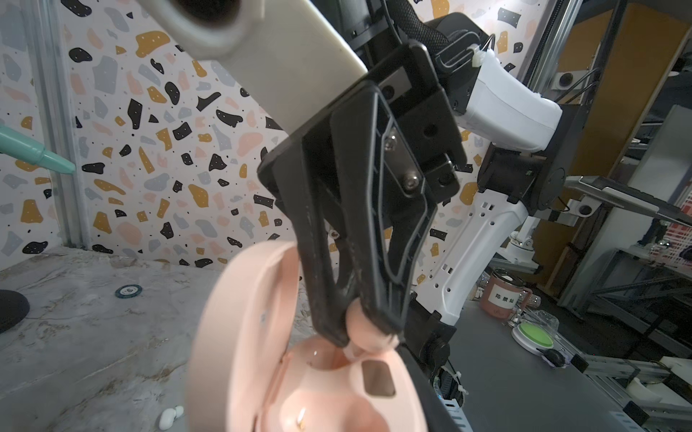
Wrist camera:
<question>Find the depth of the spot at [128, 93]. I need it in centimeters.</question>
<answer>approximately 53cm</answer>
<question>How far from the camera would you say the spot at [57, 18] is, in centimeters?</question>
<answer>approximately 47cm</answer>
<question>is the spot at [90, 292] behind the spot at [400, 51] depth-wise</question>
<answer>yes</answer>
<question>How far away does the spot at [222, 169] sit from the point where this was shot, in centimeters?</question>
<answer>approximately 61cm</answer>
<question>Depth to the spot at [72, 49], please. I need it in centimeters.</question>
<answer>approximately 49cm</answer>
